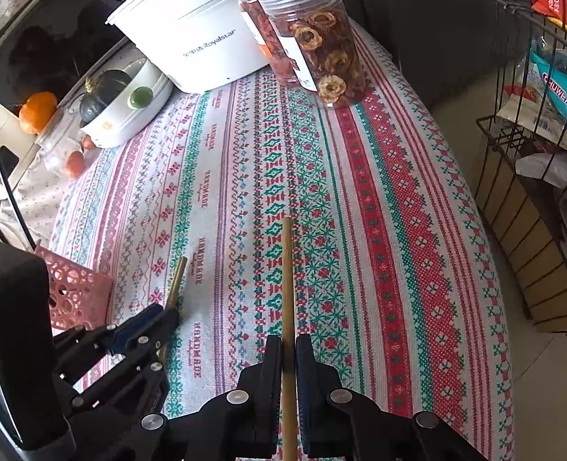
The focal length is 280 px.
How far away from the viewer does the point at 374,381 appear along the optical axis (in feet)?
0.420

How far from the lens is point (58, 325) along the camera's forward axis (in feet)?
0.591

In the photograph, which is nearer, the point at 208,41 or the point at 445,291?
the point at 445,291

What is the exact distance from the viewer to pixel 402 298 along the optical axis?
0.143 metres

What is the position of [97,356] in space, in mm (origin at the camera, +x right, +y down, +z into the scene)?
(-125, 78, 139)

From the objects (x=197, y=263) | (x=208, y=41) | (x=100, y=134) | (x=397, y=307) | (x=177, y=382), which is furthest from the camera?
(x=100, y=134)

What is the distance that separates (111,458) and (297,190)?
195 millimetres

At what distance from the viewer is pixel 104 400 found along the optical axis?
0.100 m

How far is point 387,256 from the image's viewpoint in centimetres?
15.8

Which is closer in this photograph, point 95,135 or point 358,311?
point 358,311

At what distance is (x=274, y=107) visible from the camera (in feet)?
0.867

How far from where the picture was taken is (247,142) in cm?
25.4

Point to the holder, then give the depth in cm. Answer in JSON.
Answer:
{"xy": [77, 288], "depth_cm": 20.9}

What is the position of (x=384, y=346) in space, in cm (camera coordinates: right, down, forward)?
(5.6, 6.2, 13.5)

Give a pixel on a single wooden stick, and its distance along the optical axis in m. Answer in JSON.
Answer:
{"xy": [287, 279], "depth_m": 0.142}

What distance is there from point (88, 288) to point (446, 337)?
0.984 feet

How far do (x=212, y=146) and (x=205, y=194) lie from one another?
2.38 inches

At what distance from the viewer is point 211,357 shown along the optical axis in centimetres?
17.3

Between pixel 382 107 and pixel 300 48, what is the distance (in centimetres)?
8.6
